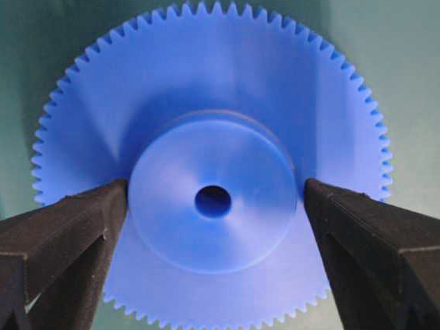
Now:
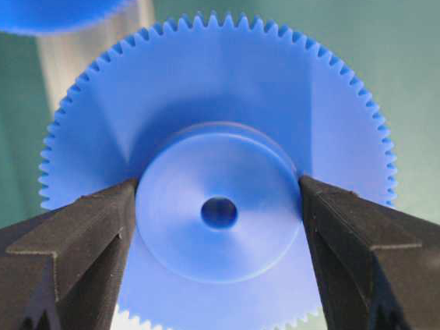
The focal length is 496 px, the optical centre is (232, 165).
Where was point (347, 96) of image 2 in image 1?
moved
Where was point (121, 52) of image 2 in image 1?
moved
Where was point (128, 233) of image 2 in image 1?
moved
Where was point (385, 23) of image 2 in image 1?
[344, 14]
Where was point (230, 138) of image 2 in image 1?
moved
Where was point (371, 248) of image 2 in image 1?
on the gripper
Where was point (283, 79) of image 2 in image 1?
out of view
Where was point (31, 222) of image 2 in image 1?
on the gripper
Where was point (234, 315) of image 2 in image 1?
out of view
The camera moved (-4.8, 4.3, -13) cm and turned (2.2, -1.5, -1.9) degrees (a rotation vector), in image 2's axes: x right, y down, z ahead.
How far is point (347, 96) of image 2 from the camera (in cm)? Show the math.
Same point in image 1: it moved, so can't triangulate
Depth ≈ 15.9 cm
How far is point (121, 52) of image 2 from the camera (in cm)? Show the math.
Same point in image 1: it moved, so can't triangulate
Depth ≈ 15.4 cm
